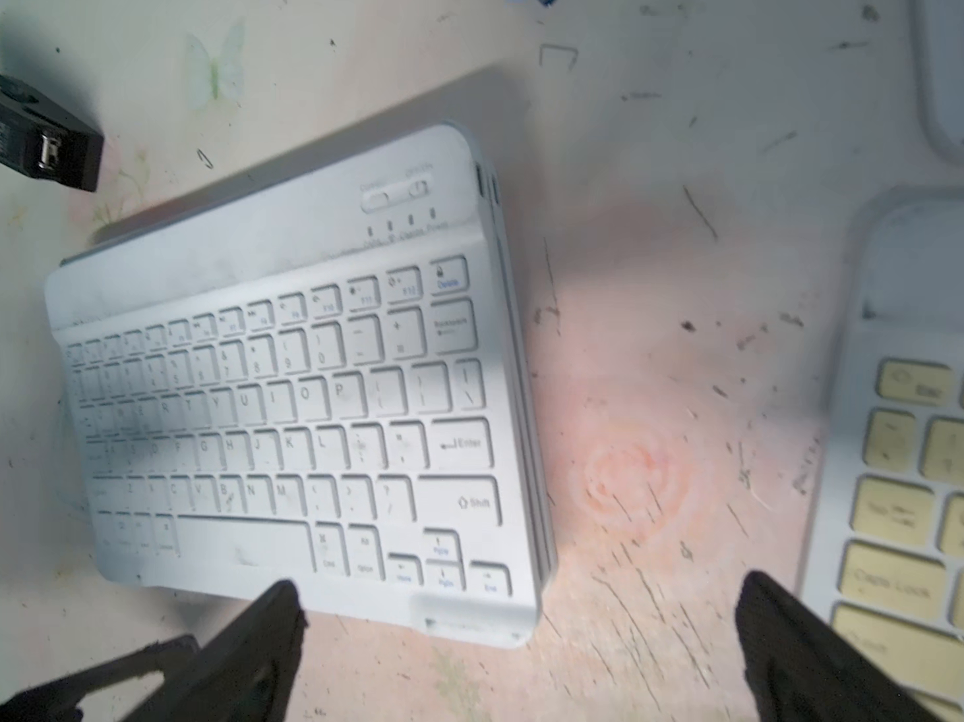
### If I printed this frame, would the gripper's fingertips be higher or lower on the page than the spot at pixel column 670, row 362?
Lower

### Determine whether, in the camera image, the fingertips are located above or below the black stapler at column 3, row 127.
Below

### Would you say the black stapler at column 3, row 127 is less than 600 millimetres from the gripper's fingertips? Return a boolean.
True

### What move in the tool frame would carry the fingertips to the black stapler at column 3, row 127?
245 millimetres to the left, then 78 millimetres up, then 170 millimetres forward

